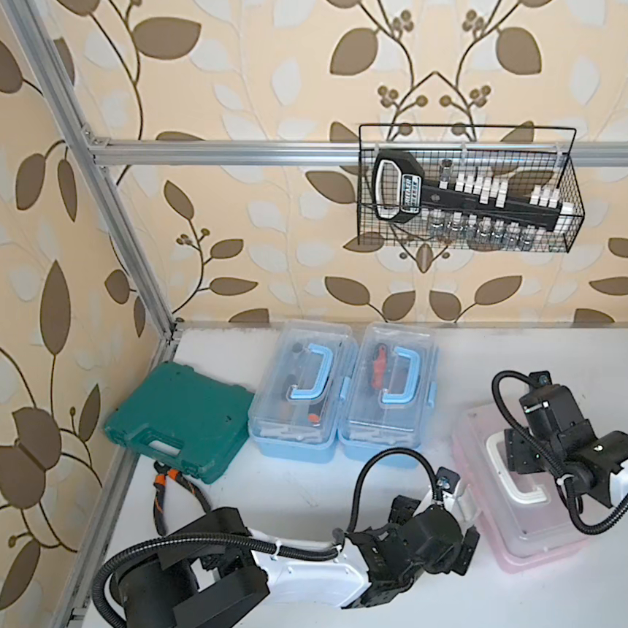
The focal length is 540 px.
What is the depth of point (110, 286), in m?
1.038
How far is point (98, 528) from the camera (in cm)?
97.6
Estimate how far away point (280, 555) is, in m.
0.505
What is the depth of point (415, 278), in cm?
116.5
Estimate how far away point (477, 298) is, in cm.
120.9
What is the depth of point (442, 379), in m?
1.159
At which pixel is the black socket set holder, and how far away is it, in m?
(400, 189), 0.871 m
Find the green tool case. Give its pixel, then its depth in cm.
(202, 420), 100.3 cm
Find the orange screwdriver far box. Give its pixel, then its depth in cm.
(378, 367), 105.0 cm
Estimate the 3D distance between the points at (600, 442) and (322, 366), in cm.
52.8
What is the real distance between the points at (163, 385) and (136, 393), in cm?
5.2
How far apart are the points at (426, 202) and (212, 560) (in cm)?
63.6
